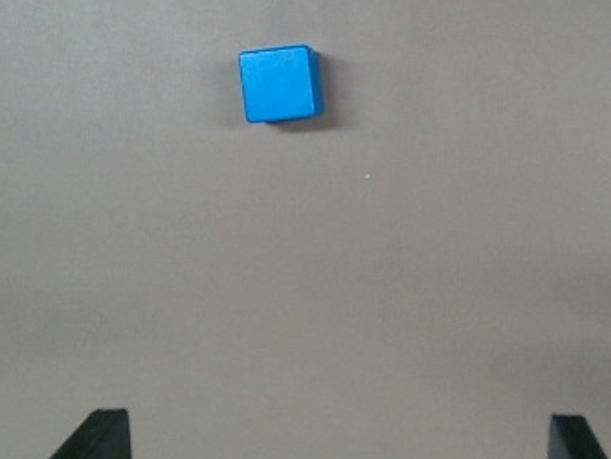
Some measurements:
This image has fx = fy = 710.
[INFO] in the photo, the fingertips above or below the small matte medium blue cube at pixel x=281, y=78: below
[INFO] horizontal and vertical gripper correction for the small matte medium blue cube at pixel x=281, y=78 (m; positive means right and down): [-0.064, -0.087]
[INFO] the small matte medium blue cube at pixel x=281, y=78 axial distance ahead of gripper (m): 0.343
